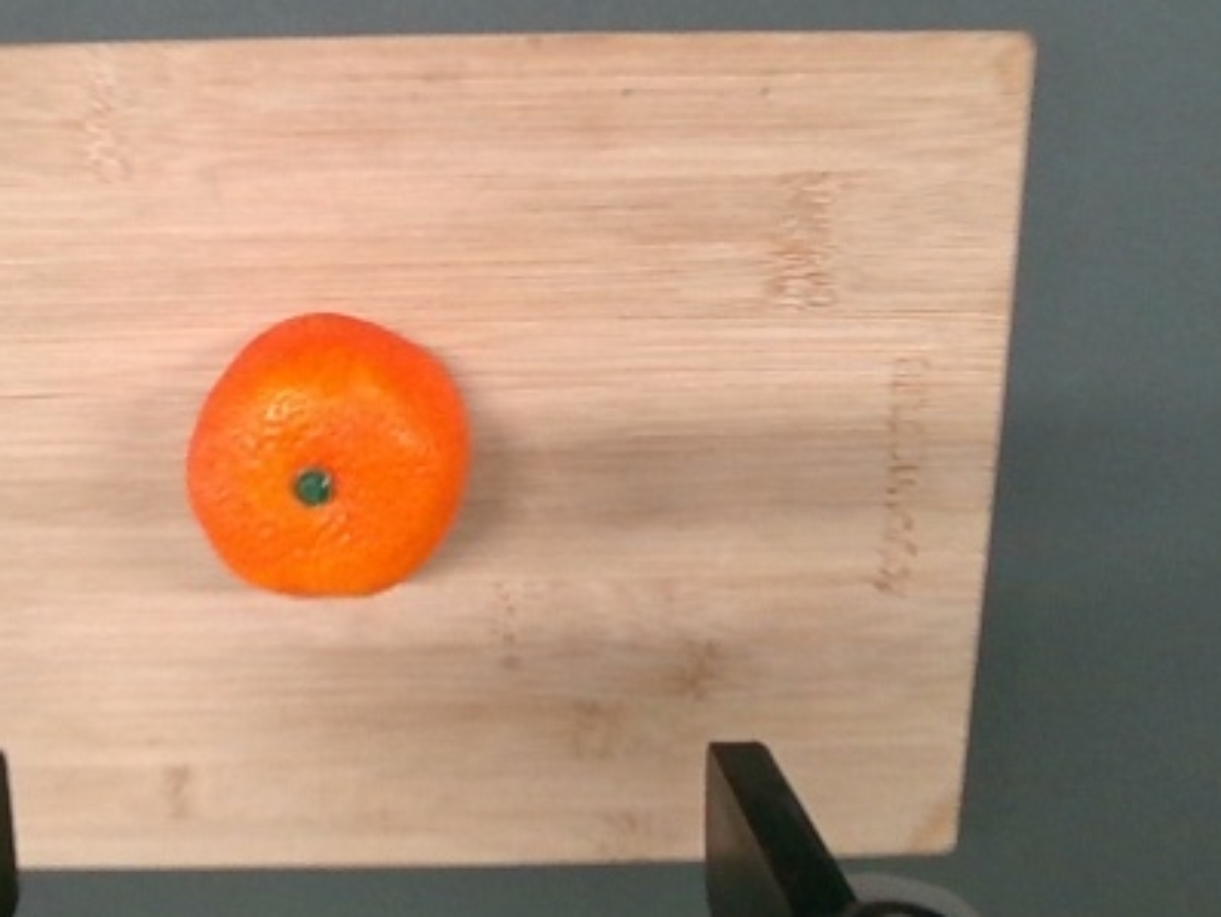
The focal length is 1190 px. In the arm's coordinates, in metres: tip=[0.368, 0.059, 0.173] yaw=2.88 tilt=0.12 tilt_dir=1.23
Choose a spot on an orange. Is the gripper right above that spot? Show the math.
Orange: pixel (329, 440)
Spot straight below the gripper: (398, 538)
Gap right in the picture: about -0.015 m
Gap up in the picture: about 0.025 m
Picture right, in the arm's axes = (cos(yaw), sin(yaw)) = (cos(2.88), sin(2.88)) = (-0.966, 0.259)
Picture up, in the arm's axes = (-sin(yaw), cos(yaw)) = (-0.259, -0.966)
Move = gap right * picture right + gap up * picture up = -0.015 * (-0.966, 0.259) + 0.025 * (-0.259, -0.966) = (0.008, -0.028) m
Target = tip + move = (0.368, 0.059) + (0.008, -0.028) = (0.376, 0.031) m
Length of the move = sqrt(0.008^2 + (-0.028)^2) = 0.029 m
Lined up (within 0.02 m)? 0.029 >= 0.02, so no
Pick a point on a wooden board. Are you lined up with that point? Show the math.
Wooden board: pixel (707, 268)
Spot straight below the gripper: (398, 538)
Gap right in the picture: about 0.081 m
Gap up in the picture: about 0.056 m
Picture right, in the arm's axes = (cos(yaw), sin(yaw)) = (cos(2.88), sin(2.88)) = (-0.966, 0.259)
Picture up, in the arm's axes = (-sin(yaw), cos(yaw)) = (-0.259, -0.966)
Move = gap right * picture right + gap up * picture up = 0.081 * (-0.966, 0.259) + 0.056 * (-0.259, -0.966) = (-0.093, -0.033) m
Target = tip + move = (0.368, 0.059) + (-0.093, -0.033) = (0.275, 0.026) m
Length of the move = sqrt((-0.093)^2 + (-0.033)^2) = 0.099 m
Lined up (within 0.02 m)? 0.099 >= 0.02, so no
